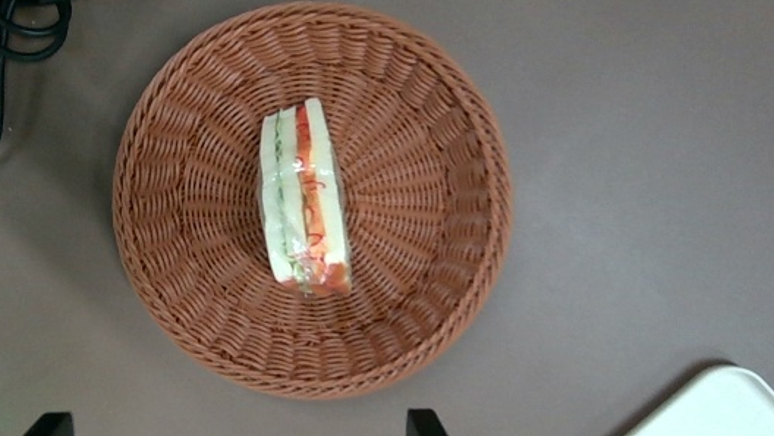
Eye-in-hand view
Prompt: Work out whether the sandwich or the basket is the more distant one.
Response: Of the pair the sandwich and the basket, the one farther out is the basket.

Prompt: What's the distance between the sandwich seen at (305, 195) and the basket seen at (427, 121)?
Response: A straight line from the sandwich to the basket would be 0.131 m long.

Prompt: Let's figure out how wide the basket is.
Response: The estimated width of the basket is 0.291 m.

